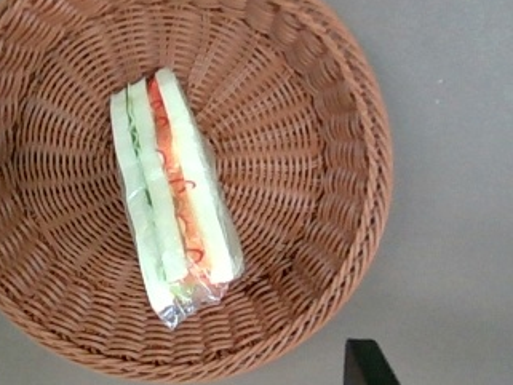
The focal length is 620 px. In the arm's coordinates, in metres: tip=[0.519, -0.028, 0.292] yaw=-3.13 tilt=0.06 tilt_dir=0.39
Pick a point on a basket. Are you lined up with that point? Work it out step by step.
Basket: at (282, 90)
Where the gripper would land: (208, 175)
Offset right in the image ≈ 0.046 m
Offset up in the image ≈ 0.043 m
Image right, in the arm's axes = (cos(yaw), sin(yaw)) = (cos(-3.13), sin(-3.13)) = (-1.000, -0.012)
Image up, in the arm's axes = (-sin(yaw), cos(yaw)) = (0.012, -1.000)
Move = offset right · image right + offset up · image up = 0.046 · (-1.000, -0.012) + 0.043 · (0.012, -1.000) = (-0.045, -0.044) m
New position = tip + move = (0.519, -0.028) + (-0.045, -0.044) = (0.474, -0.072) m
Distance to move = √((-0.045)² + (-0.044)²) = 0.063 m
Lined up (within 0.02 m)? 0.063 ≥ 0.02, so no
